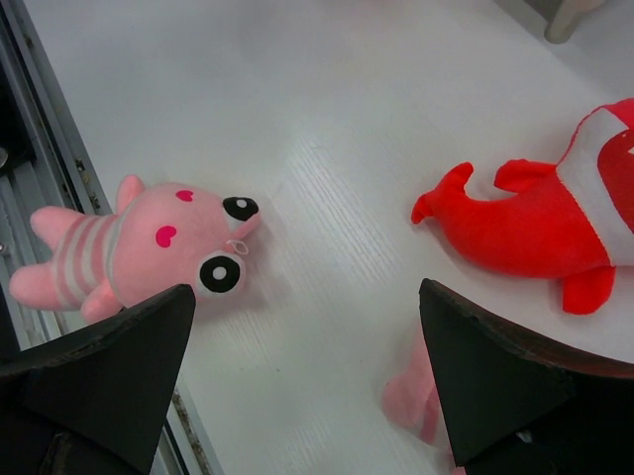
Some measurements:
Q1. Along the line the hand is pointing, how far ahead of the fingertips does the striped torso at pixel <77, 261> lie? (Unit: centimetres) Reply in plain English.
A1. Looking down the gripper's axis, the fingertips are behind the striped torso at pixel <77, 261> by 11.0 centimetres.

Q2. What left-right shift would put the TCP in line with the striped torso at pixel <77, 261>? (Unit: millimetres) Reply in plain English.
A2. With respect to the gripper tips, the lateral displacement of the striped torso at pixel <77, 261> is 192 millimetres to the left.

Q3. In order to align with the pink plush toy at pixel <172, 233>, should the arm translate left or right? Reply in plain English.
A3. Relative to the gripper, the pink plush toy at pixel <172, 233> is on the left.

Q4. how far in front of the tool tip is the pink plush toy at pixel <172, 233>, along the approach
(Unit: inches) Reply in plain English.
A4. In the gripper's forward direction, the gap from the tips to the pink plush toy at pixel <172, 233> measures 4.2 inches.

